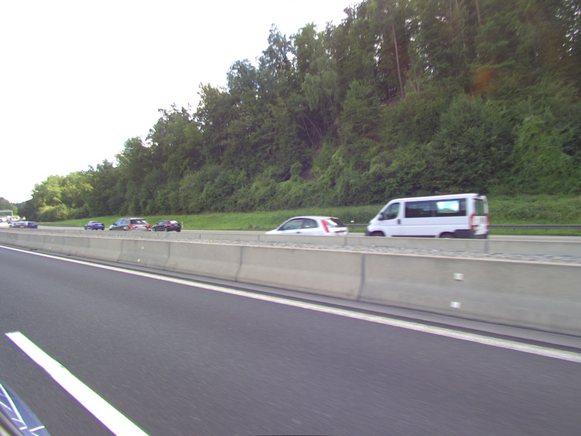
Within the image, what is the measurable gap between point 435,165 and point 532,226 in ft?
106

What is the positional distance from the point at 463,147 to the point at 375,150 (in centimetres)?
1754

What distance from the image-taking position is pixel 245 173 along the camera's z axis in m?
70.5

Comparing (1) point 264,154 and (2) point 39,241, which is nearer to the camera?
(2) point 39,241

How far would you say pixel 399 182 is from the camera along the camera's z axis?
46.4 meters

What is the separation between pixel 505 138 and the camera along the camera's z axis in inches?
1641

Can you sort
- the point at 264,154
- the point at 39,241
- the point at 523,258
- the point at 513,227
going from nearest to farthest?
the point at 523,258
the point at 513,227
the point at 39,241
the point at 264,154

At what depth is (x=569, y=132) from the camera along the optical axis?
121ft

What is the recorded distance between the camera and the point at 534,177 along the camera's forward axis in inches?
1483

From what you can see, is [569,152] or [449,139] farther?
[449,139]

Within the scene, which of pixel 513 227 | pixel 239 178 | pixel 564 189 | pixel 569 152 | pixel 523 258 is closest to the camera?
pixel 523 258

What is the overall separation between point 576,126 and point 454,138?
1179 cm

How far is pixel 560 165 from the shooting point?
3612 cm

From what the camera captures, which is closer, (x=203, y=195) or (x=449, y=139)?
(x=449, y=139)

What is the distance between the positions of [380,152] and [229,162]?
114 feet

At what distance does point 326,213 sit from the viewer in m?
46.4

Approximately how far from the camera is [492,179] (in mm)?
40390

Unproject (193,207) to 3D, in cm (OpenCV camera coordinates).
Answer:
(-2027, -221, 7574)

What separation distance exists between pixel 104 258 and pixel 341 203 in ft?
131

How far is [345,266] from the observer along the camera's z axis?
691 centimetres

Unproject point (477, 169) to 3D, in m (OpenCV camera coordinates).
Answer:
(20.62, -5.26, 39.71)

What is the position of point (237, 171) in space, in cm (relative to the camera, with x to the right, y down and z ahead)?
(-1047, -892, 7164)

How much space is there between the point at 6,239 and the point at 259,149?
52.4m
